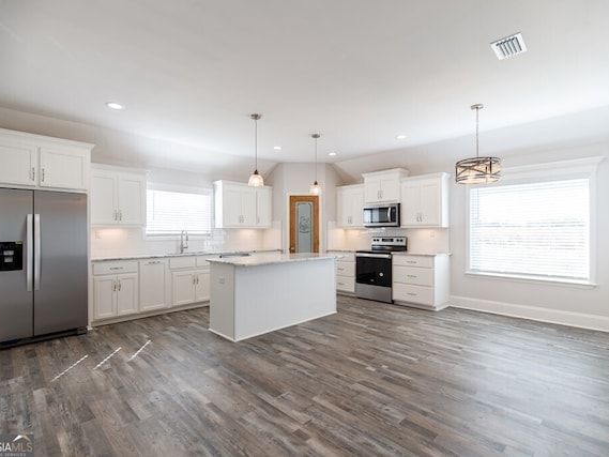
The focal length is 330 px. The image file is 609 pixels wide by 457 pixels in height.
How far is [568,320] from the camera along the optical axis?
4.55m

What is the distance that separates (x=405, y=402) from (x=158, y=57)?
3435 mm

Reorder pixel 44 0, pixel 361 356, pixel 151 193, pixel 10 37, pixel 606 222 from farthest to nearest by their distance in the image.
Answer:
1. pixel 151 193
2. pixel 606 222
3. pixel 361 356
4. pixel 10 37
5. pixel 44 0

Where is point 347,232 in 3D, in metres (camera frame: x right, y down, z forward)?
(0.97, 0.10, 7.42)

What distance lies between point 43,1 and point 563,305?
6.42 metres

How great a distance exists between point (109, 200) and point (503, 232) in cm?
614

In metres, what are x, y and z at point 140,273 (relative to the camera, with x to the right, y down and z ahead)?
(-2.47, 0.68, 4.99)

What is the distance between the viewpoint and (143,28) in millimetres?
2396

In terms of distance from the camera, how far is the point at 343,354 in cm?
348

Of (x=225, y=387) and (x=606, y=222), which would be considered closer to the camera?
(x=225, y=387)

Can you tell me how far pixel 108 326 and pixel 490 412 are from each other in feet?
15.2

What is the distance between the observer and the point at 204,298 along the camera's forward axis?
227 inches

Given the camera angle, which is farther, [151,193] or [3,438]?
[151,193]

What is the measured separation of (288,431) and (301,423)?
0.13m

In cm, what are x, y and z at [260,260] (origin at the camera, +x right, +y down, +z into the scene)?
(-56, 41, 422)

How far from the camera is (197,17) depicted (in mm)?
2280

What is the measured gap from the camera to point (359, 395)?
2626mm

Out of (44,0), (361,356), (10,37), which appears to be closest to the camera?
(44,0)

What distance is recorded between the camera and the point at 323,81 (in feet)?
10.7

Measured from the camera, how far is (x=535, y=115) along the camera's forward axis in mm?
4116

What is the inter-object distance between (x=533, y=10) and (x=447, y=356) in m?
3.06

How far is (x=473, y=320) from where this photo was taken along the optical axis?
480cm

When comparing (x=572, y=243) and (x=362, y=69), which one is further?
(x=572, y=243)
